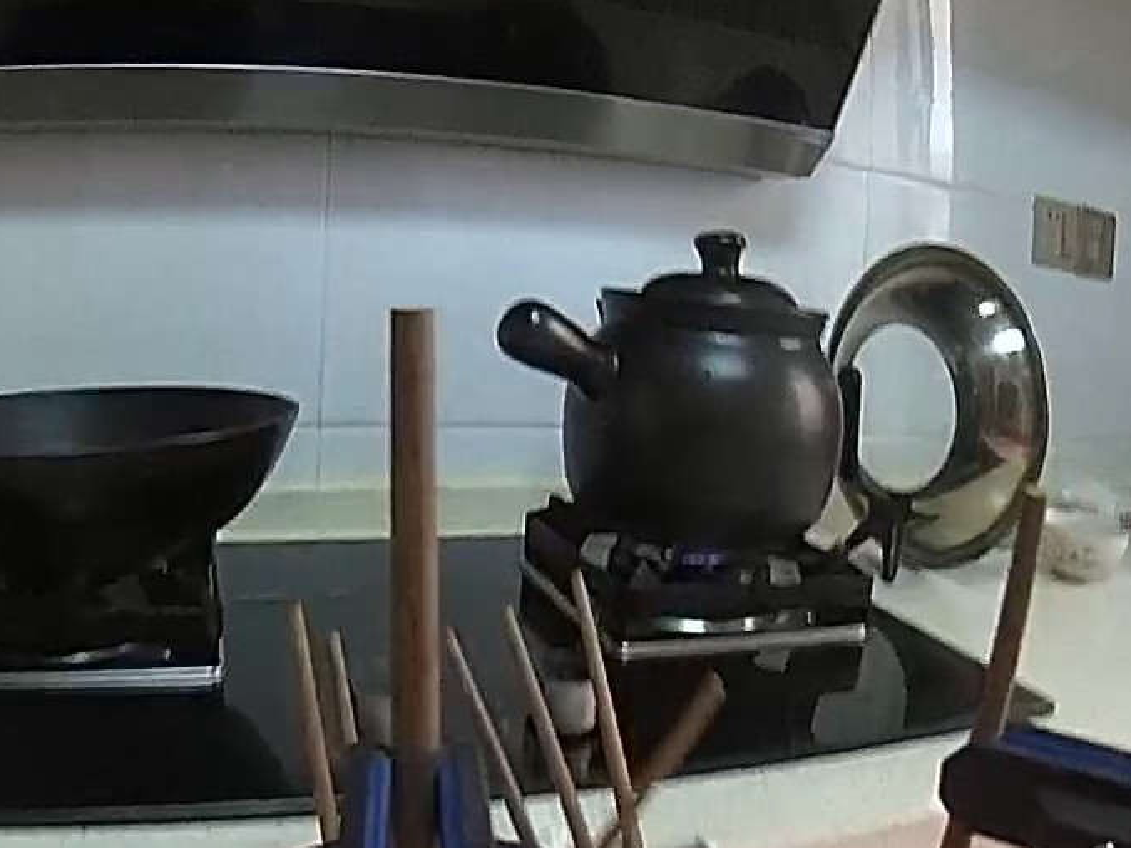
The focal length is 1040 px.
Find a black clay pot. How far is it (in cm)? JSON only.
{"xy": [703, 429], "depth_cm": 66.8}
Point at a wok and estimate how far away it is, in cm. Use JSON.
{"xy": [52, 489], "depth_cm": 52.5}
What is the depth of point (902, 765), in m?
0.536
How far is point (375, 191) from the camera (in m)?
0.926
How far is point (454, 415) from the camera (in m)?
1.000
